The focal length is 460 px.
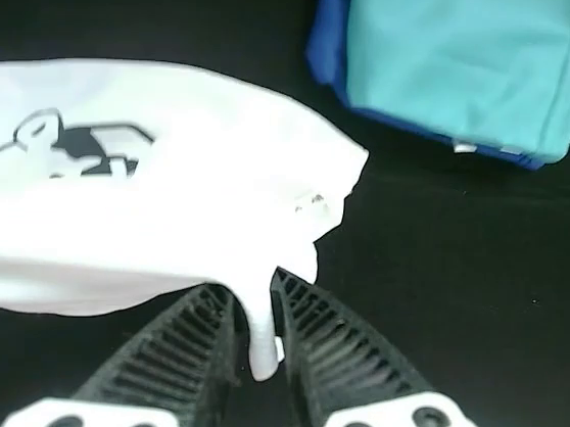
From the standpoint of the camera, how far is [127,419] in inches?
2.97

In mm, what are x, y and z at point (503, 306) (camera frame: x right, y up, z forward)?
(151, -65, 317)

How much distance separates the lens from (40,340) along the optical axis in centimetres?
28.4

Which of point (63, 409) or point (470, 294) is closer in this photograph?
point (63, 409)

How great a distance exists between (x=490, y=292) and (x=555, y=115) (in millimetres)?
123

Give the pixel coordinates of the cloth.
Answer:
(164, 197)

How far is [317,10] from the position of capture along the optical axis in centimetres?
29.0

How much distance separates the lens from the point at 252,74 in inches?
11.77

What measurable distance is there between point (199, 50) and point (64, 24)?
8.2 centimetres

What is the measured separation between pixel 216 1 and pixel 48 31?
0.341 feet

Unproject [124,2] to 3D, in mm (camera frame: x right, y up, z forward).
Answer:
(-100, 132, 291)

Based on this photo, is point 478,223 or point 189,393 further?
point 478,223

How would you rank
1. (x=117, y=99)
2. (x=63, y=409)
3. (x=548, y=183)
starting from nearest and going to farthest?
1. (x=63, y=409)
2. (x=117, y=99)
3. (x=548, y=183)

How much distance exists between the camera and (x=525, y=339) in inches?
12.53

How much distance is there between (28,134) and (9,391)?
0.157m

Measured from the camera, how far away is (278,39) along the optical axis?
11.86 inches

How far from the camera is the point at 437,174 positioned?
31.2 cm

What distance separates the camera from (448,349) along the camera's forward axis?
0.311m
